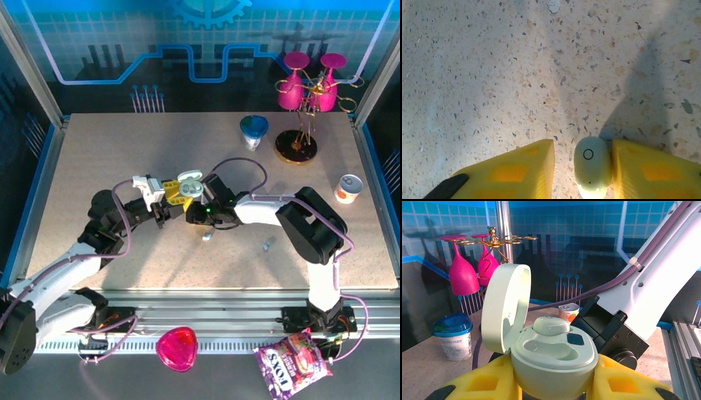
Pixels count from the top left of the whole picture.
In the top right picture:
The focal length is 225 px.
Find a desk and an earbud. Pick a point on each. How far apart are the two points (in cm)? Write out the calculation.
Desk: pixel (566, 13), depth ≈ 10.4 cm
Earbud: pixel (592, 168), depth ≈ 8.7 cm
Difference across the image ≈ 6.5 cm
Depth difference = 10.4 - 8.7 = 1.7 cm
Straight-line distance = √(difference across the image² + depth difference²) = √(6.5² + 1.7²) = 6.7 cm
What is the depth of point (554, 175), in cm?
11.4
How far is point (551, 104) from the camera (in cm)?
11.2
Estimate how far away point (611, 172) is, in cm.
8.9
